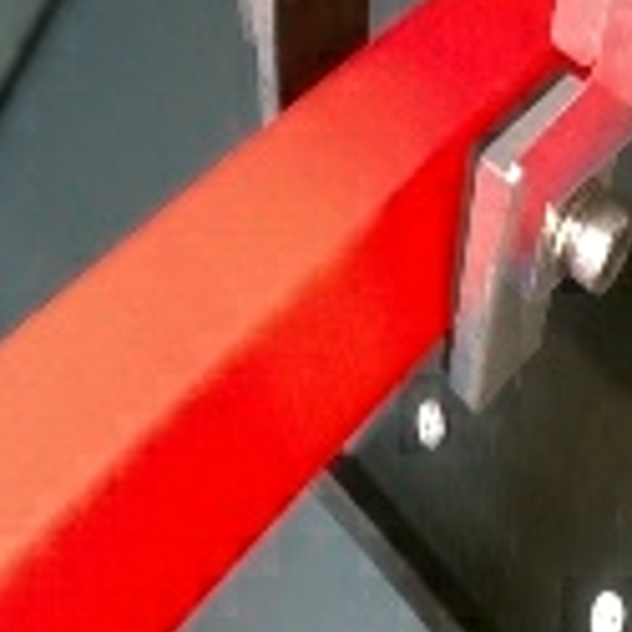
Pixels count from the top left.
(1) How far is the fixture at x=629, y=477 from me, looking through this camera? Reply in plain English.
Solution: The fixture at x=629, y=477 is at a depth of 24.5 centimeters.
(2) Tell which is farther away: the spot at x=184, y=68 or the spot at x=513, y=492. Reply in plain English.
Solution: Between the spot at x=184, y=68 and the spot at x=513, y=492, the one lying at greater depth is the spot at x=184, y=68.
(3) How far is the fixture at x=629, y=477 to the spot at x=103, y=209? Reply in plain English.
Solution: The vector from the fixture at x=629, y=477 to the spot at x=103, y=209 has a length of 25.0 centimeters.
(4) Of the spot at x=341, y=589 and the spot at x=2, y=285, is the latter farther from the camera? (yes/no)
Solution: Yes.
(5) What distance is there between the spot at x=467, y=88 and the spot at x=2, y=285? Reply in plain English.
Solution: Measured in 3D, the distance from the spot at x=467, y=88 to the spot at x=2, y=285 is 31.7 centimeters.
(6) Does the spot at x=128, y=498 appear deeper in the image than the spot at x=103, y=209? (yes/no)
Solution: No.
